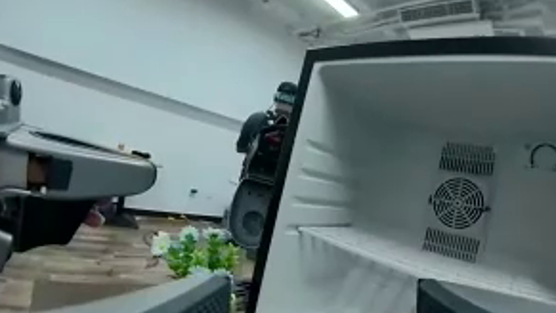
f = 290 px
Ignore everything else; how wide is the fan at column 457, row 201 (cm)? 8.3cm
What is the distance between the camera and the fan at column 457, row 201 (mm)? 433mm
